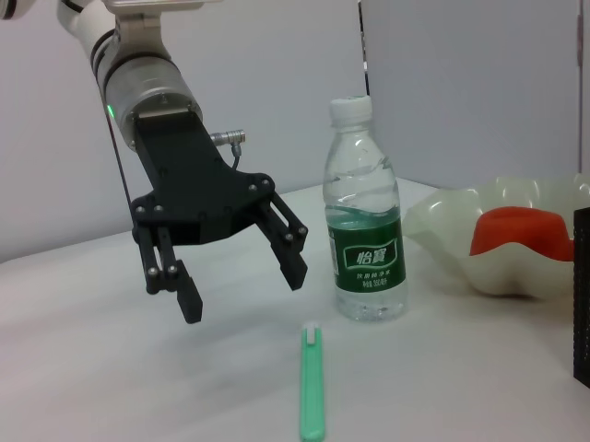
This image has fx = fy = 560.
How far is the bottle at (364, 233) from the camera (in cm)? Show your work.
Physical size ≈ 17.7 cm
Endpoints: (352, 98), (373, 321)
Apparent size = √((373 − 352)² + (321 − 98)²) = 224 px
Distance from the camera = focal length × physical size ÷ apparent size = 560 × 17.7 ÷ 224 = 44.2 cm
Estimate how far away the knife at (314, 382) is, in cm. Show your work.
Physical size ≈ 1.6 cm
Endpoints: (300, 382), (324, 382)
Apparent size = 324 − 300 = 24 px
Distance from the camera = focal length × physical size ÷ apparent size = 560 × 1.6 ÷ 24 = 37.3 cm
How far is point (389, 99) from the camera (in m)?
0.860
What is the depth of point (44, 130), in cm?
76.6
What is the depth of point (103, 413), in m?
0.385
